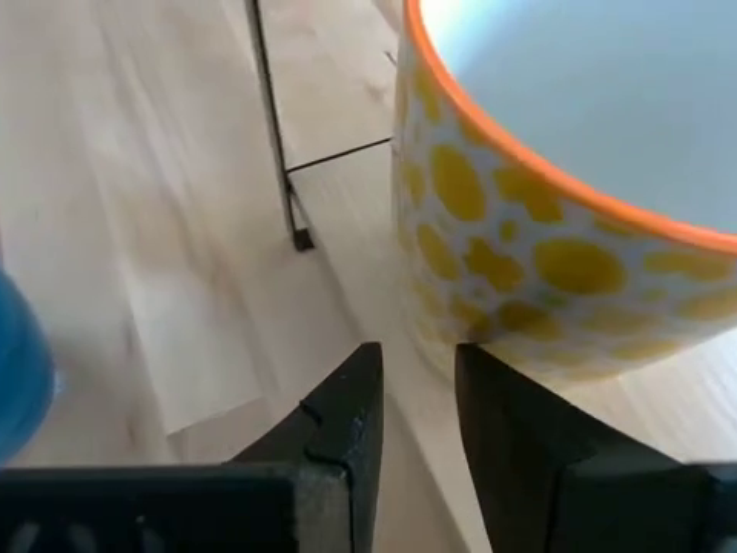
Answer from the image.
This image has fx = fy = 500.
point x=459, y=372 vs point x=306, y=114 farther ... point x=306, y=114
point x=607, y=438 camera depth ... 6.4 cm
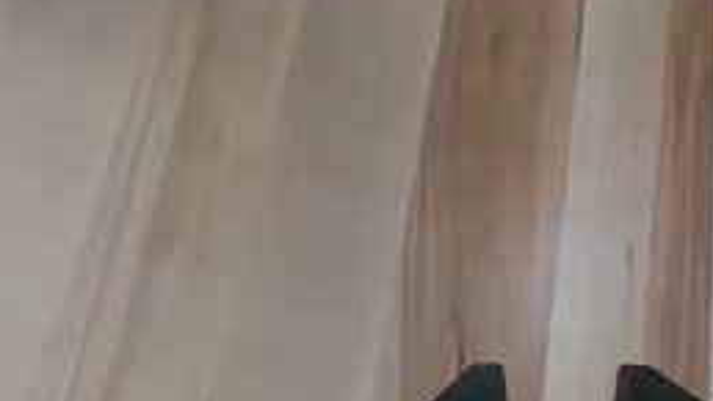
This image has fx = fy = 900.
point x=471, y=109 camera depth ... 27.0 cm
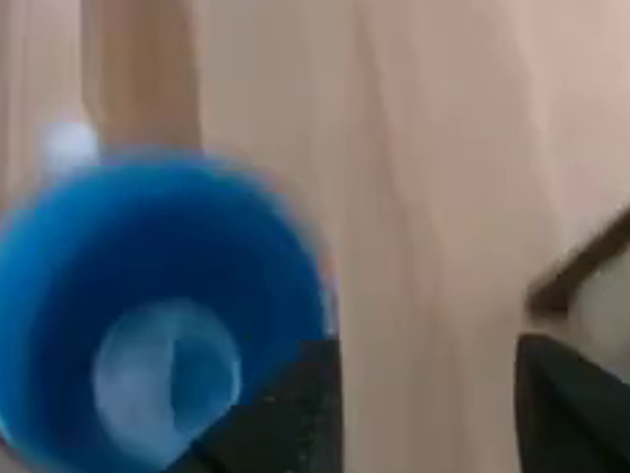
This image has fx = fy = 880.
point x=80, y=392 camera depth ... 27.2 cm
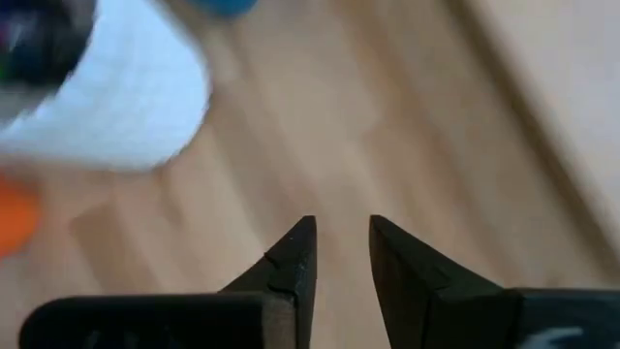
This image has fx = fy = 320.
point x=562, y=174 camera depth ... 23.7 cm
